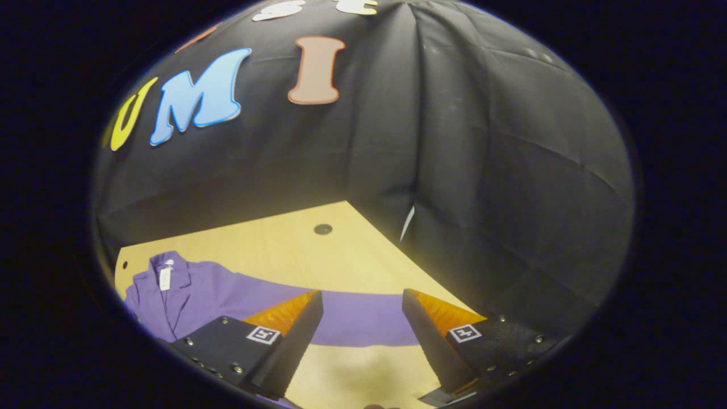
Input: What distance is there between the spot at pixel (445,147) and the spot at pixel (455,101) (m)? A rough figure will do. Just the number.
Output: 0.19
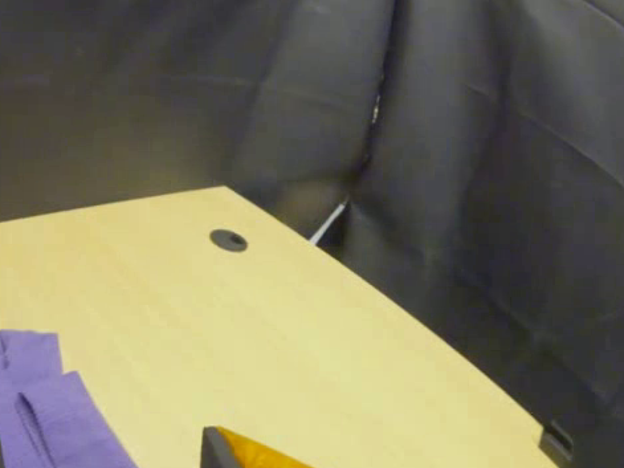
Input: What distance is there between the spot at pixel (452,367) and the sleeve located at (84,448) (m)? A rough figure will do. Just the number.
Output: 0.47
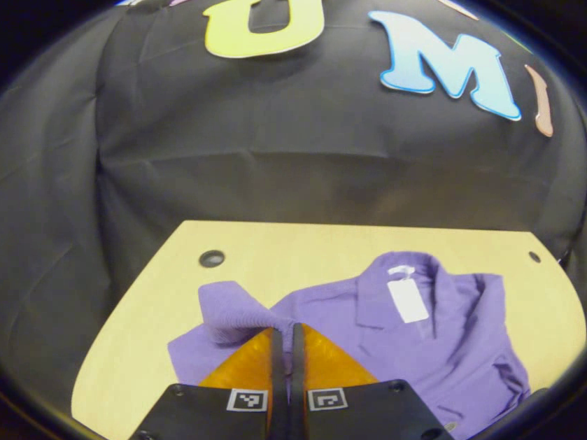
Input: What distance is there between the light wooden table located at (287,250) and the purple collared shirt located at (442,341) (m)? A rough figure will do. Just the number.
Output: 0.37
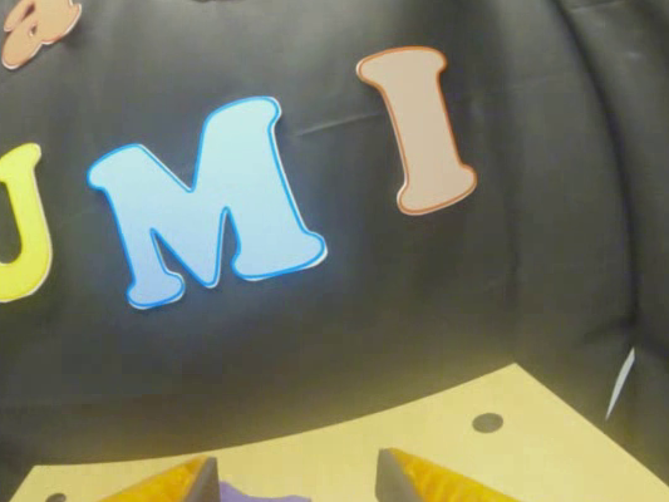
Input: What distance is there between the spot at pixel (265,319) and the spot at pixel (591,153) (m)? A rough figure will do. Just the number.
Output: 0.71
